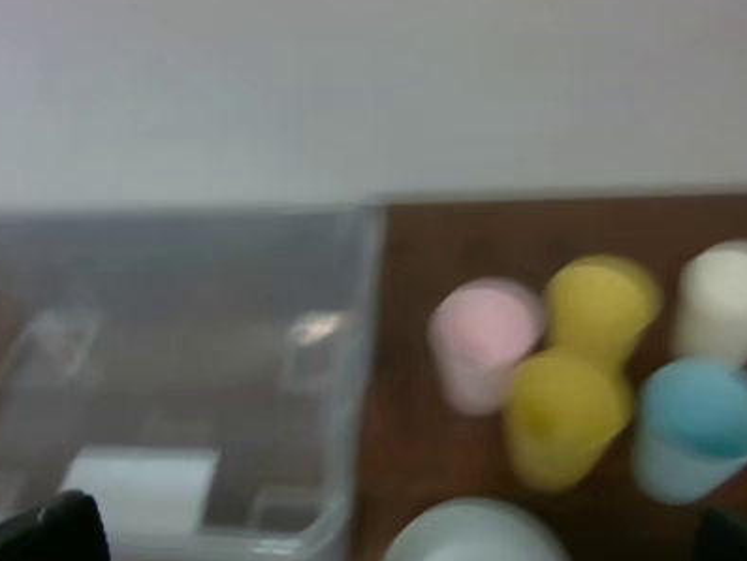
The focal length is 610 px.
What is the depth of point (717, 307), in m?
0.454
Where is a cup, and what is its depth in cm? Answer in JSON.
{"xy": [708, 428], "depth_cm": 41.3}
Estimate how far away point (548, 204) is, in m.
0.641
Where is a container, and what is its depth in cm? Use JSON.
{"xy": [115, 354], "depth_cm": 56.7}
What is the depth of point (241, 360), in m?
0.546
